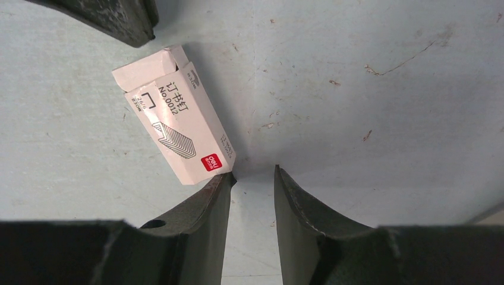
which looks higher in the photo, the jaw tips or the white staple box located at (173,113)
The white staple box located at (173,113)
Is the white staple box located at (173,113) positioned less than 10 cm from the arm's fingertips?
Yes
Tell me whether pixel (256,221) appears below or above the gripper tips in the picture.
Below
